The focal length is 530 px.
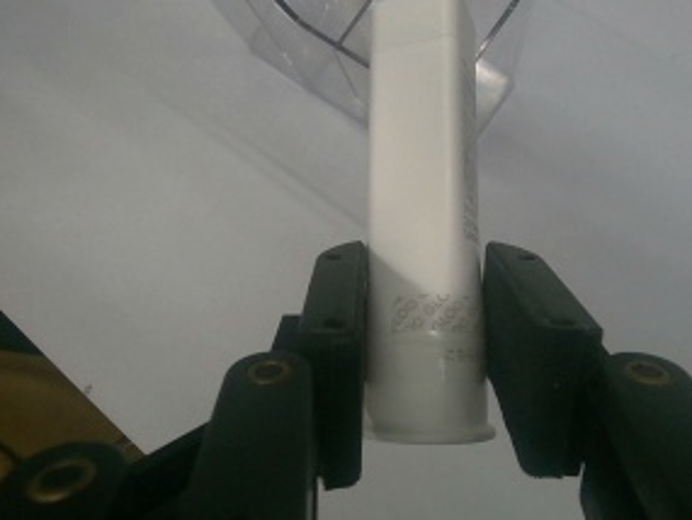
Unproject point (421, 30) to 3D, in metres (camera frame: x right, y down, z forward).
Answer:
(0.013, -0.040, 0.091)

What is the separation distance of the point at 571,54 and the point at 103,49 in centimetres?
24.3

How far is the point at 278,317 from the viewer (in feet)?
0.83

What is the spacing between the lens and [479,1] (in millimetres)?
250

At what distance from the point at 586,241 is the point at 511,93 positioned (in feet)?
0.25

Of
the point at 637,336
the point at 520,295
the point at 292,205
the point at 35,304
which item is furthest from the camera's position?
the point at 35,304

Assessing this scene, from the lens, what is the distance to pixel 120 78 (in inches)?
11.23

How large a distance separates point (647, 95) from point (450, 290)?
0.21 metres

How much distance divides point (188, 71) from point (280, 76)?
0.05 meters

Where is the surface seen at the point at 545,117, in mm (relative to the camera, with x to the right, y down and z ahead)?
(92, -66, 239)

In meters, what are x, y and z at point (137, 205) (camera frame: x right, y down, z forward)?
(-0.107, -0.028, 0.275)

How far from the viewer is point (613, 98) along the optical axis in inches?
9.20

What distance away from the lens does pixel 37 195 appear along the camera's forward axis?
0.29m

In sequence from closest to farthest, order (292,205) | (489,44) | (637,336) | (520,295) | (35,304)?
(520,295) < (489,44) < (637,336) < (292,205) < (35,304)

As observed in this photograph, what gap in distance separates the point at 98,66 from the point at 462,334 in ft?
0.92

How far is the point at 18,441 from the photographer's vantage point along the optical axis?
11.69 inches

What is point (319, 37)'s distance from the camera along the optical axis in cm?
17.1

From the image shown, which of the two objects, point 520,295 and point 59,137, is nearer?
point 520,295

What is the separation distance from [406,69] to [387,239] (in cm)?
3.0

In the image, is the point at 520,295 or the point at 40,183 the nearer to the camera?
the point at 520,295

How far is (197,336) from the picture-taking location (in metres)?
0.26

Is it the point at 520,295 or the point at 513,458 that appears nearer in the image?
the point at 520,295

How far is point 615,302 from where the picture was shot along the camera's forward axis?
0.22 metres
